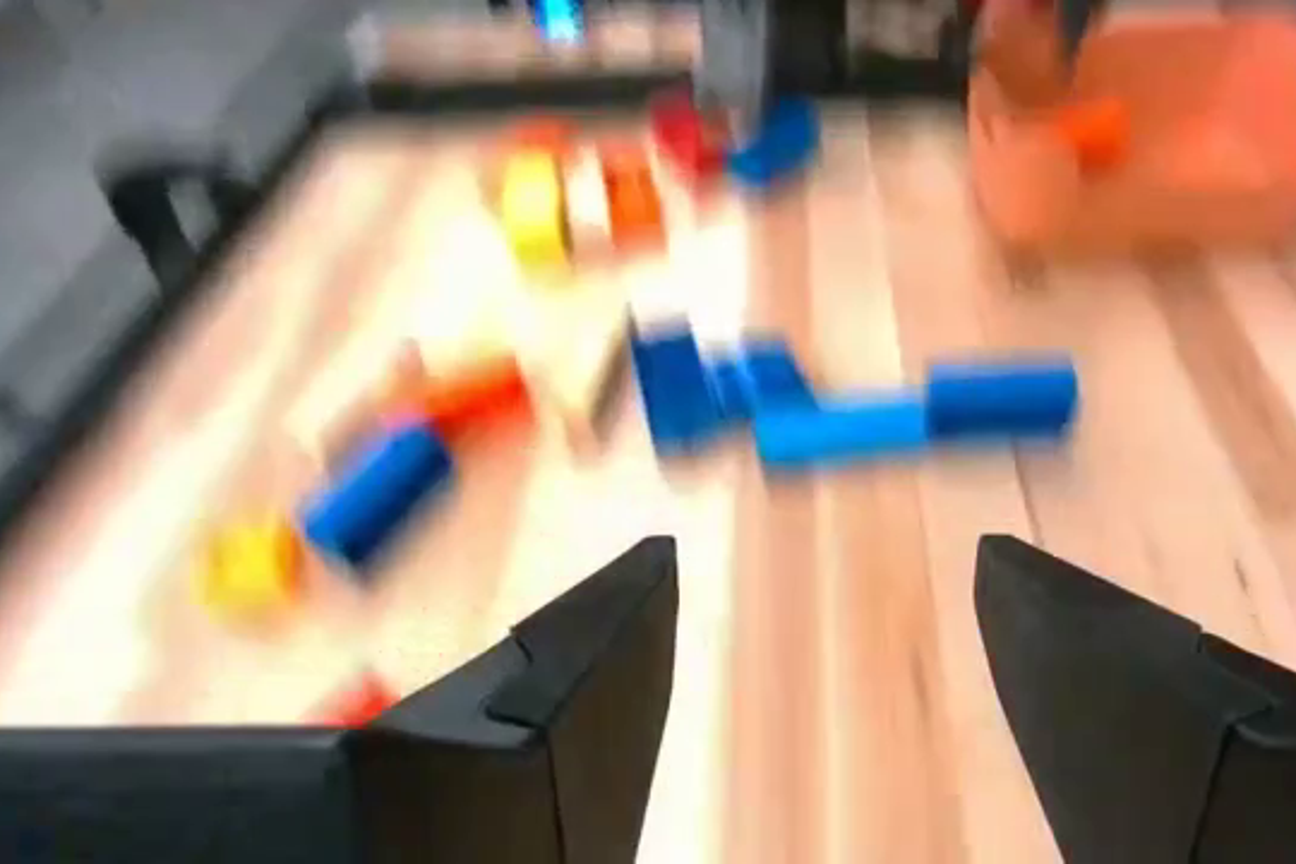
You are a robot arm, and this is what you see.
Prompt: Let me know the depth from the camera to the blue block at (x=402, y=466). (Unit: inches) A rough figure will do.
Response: 13 inches.

